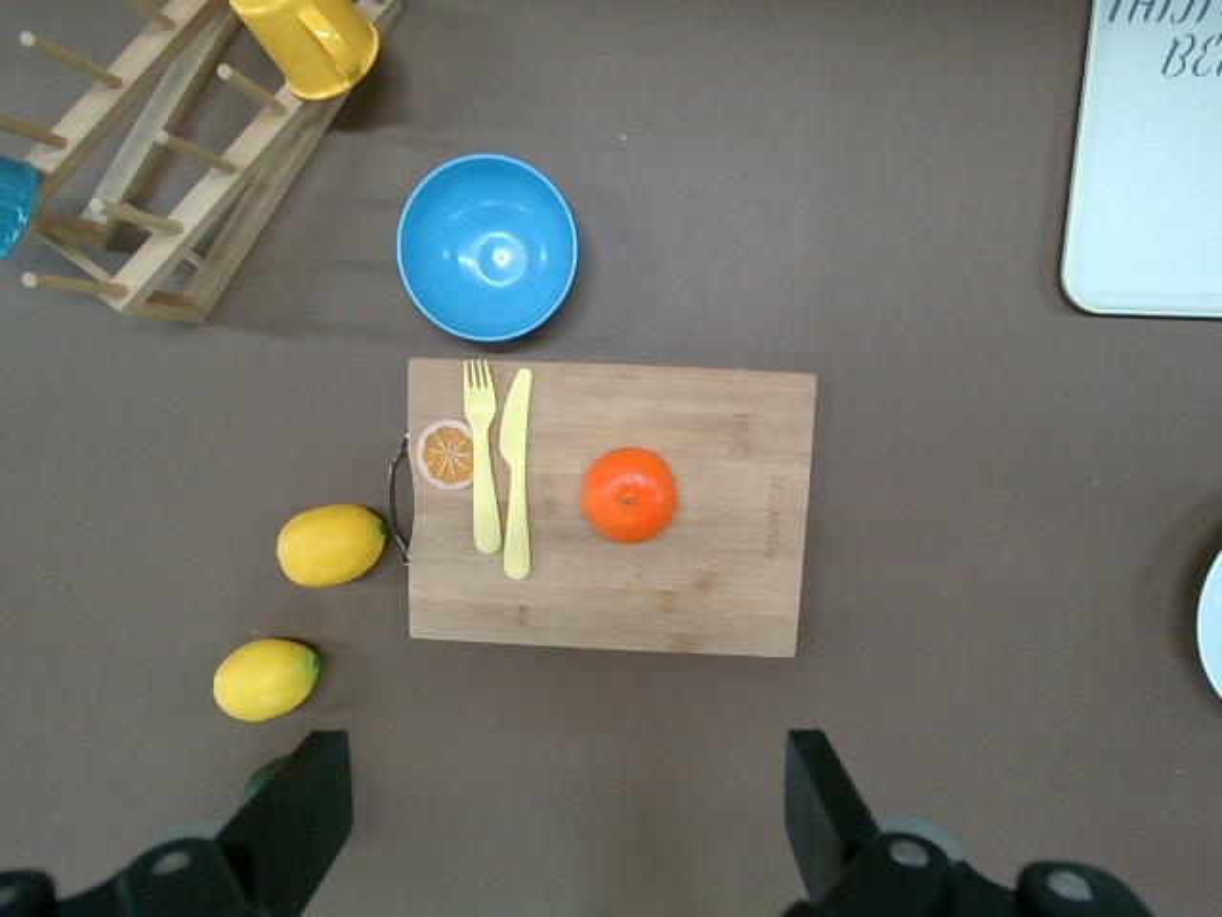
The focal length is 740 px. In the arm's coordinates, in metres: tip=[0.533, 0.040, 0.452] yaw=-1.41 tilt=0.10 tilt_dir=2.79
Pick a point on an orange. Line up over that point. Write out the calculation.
Orange: at (629, 495)
Where the gripper would land: (629, 453)
Offset right in the picture ≈ 0.000 m
Offset up in the picture ≈ -0.026 m
Picture right, in the arm's axes = (cos(yaw), sin(yaw)) = (cos(-1.41), sin(-1.41)) = (0.160, -0.987)
Picture up, in the arm's axes = (-sin(yaw), cos(yaw)) = (0.987, 0.160)
Move = offset right × picture right + offset up × picture up = 0.000 × (0.160, -0.987) + (-0.026) × (0.987, 0.160) = (-0.026, -0.004) m
Target = tip + move = (0.533, 0.040) + (-0.026, -0.004) = (0.507, 0.036) m
Distance to move = √((-0.026)² + (-0.004)²) = 0.026 m
Lined up before the move (within 0.02 m)? 0.026 ≥ 0.02, so no
